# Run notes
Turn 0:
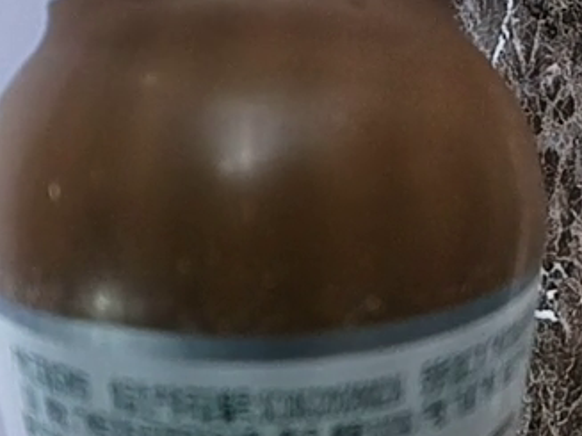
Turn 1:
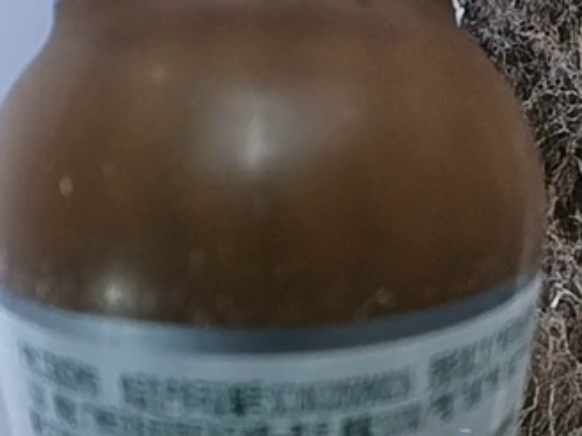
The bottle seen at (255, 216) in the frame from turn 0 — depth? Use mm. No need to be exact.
The camera is 43 mm from the bottle seen at (255, 216) in the frame from turn 0.
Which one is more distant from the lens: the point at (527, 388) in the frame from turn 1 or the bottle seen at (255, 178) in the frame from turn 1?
I think the point at (527, 388) in the frame from turn 1.
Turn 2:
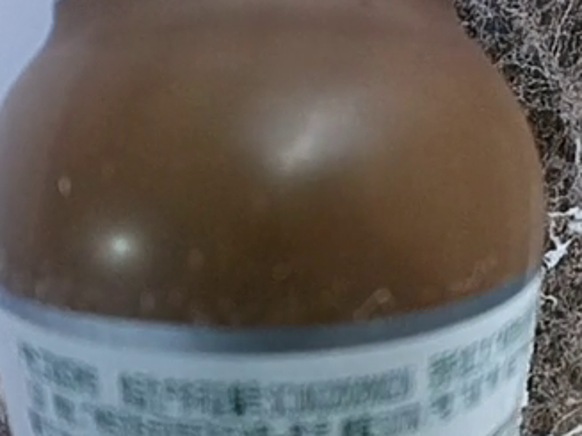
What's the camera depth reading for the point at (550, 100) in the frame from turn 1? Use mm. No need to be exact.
It's 373 mm away.
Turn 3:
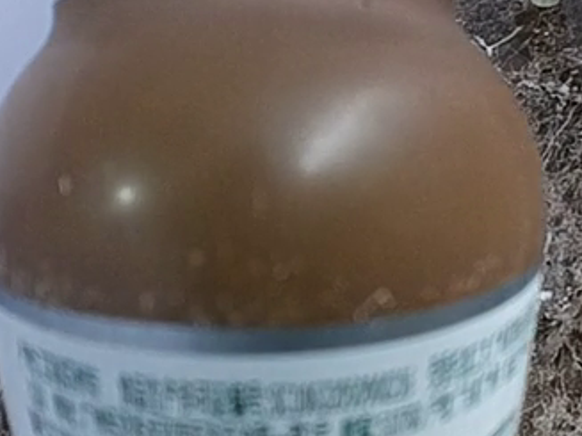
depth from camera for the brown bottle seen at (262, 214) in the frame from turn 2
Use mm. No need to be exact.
It's 41 mm away.
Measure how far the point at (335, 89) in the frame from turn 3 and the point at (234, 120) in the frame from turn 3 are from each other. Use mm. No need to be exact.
Around 8 mm.
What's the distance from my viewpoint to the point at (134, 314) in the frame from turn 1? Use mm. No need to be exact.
43 mm or so.
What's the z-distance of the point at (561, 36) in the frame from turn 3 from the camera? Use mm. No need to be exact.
512 mm or so.
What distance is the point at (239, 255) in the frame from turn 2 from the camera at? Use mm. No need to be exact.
Around 41 mm.
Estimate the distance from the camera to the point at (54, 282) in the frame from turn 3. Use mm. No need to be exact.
It's 45 mm away.
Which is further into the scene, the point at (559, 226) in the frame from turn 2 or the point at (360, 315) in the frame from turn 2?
That's the point at (559, 226) in the frame from turn 2.
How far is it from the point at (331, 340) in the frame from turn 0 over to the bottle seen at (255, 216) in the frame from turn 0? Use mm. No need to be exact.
approx 11 mm
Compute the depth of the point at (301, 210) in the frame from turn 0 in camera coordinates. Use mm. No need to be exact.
About 43 mm from the camera.
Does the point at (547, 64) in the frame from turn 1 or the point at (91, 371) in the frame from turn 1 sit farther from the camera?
My answer is the point at (547, 64) in the frame from turn 1.
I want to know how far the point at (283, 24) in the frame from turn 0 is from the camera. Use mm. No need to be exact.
It's 46 mm away.
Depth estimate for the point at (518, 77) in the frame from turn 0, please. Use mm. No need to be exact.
Somewhere near 395 mm.
